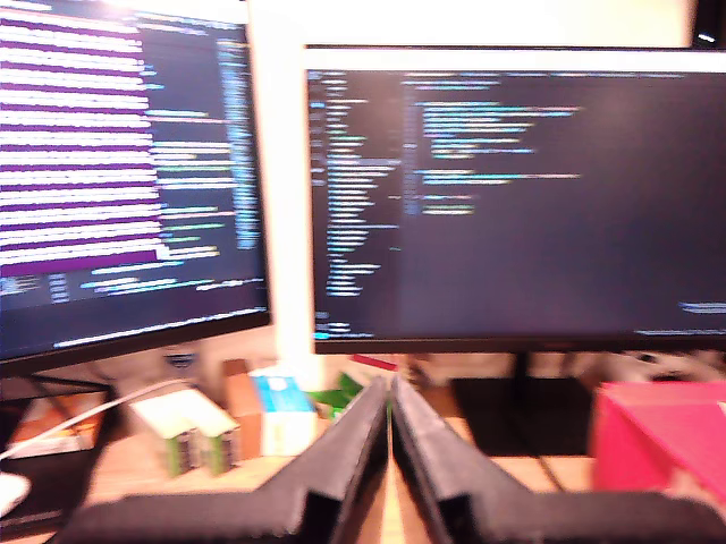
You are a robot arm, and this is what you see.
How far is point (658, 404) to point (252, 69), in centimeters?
53.3
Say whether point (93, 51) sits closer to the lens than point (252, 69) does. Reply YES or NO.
YES.
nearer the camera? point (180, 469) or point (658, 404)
point (658, 404)
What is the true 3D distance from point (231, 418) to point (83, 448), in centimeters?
15.3
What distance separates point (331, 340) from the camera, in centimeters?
56.8
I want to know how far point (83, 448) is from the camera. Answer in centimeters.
54.2
